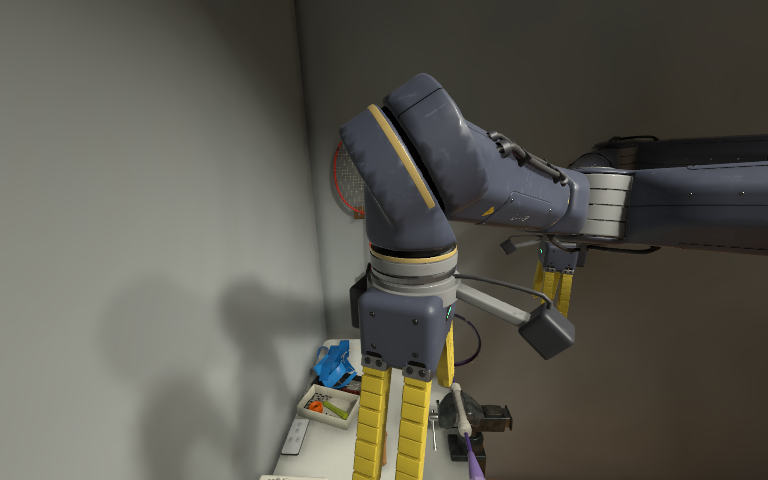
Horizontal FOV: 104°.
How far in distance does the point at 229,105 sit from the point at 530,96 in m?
0.766

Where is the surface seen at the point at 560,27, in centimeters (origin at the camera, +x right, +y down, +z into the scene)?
(46.2, -55.6, 78.8)

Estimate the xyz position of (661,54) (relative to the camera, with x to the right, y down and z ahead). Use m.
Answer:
(0.732, -0.489, 0.795)

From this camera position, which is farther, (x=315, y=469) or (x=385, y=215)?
(x=315, y=469)

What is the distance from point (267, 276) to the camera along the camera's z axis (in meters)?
0.609

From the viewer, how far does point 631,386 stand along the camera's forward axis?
3.564ft

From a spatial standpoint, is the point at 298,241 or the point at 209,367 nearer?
the point at 209,367

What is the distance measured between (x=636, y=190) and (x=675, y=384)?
1.175 meters

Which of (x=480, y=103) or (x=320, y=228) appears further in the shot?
(x=320, y=228)

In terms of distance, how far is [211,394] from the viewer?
424mm

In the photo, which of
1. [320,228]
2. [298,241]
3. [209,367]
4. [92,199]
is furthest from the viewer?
[320,228]

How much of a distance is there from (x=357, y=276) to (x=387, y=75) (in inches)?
24.18

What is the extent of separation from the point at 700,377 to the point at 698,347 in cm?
12.9

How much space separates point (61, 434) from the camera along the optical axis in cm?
23.7

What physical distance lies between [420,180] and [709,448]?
177.2 centimetres

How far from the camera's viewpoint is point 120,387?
0.287 m

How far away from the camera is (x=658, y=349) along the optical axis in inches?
40.93

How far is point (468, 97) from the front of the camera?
33.25 inches

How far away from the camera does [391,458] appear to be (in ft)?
2.052

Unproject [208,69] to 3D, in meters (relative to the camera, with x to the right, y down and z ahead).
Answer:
(-0.251, -0.244, 0.431)

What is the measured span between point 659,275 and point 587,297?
8.85 inches

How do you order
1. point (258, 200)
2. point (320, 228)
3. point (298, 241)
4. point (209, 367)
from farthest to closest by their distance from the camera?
point (320, 228)
point (298, 241)
point (258, 200)
point (209, 367)

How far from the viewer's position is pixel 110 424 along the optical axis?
27.7 centimetres
